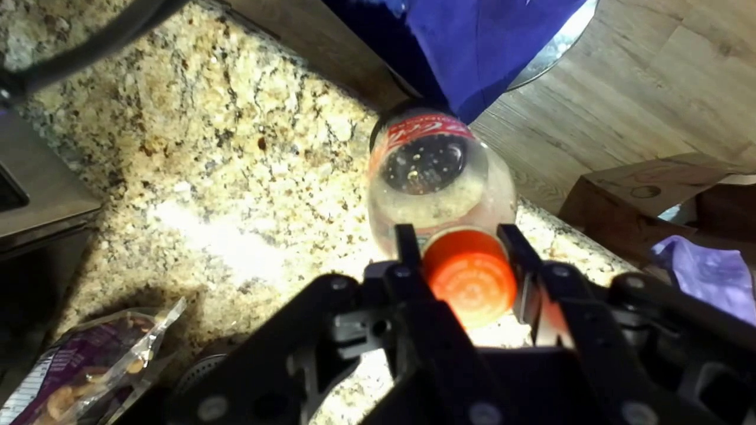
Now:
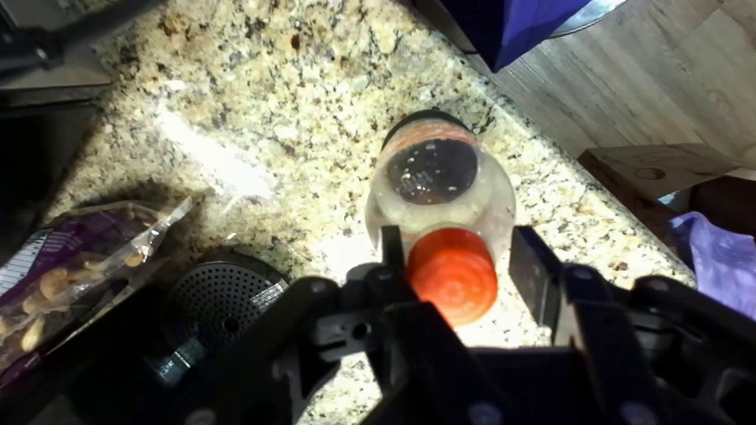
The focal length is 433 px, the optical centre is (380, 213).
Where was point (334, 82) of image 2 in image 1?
[302, 173]
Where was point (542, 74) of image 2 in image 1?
[523, 112]
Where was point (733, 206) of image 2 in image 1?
[739, 210]
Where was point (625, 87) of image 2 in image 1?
[606, 111]
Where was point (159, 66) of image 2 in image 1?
[144, 183]
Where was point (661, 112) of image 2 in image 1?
[647, 129]
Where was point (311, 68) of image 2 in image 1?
[279, 164]
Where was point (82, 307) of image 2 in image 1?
[89, 420]
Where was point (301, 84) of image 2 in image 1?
[272, 179]
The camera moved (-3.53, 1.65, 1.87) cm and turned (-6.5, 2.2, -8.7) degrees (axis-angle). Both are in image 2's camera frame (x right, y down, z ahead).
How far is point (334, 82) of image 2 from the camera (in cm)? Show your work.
Match in image 1: (302, 173)
Lens distortion: small
Corrected for the turn = (302, 173) rotated by (6.5, -2.2, 8.7) degrees = (294, 109)
Shift in x = 294 - 334 = -40 px
Pixels from centre = 294 - 380 = -86 px
Depth = (focal length * move right - pixels from centre * move ahead) / shift = (433 * (-3.53) - (-86) * 1.87) / (-40) = (-1528.49 - (-160.82)) / (-40) = -1367.67 / (-40) = 34.2 cm
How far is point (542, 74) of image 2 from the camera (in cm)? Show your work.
Match in image 1: (523, 112)
Lens distortion: small
Corrected for the turn = (523, 112) rotated by (6.5, -2.2, 8.7) degrees = (526, 83)
Shift in x = 526 - 542 = -16 px
Pixels from centre = 526 - 380 = 146 px
Depth = (focal length * move right - pixels from centre * move ahead) / shift = (433 * (-3.53) - 146 * 1.87) / (-16) = (-1528.49 - 273.02) / (-16) = -1801.51 / (-16) = 112.6 cm
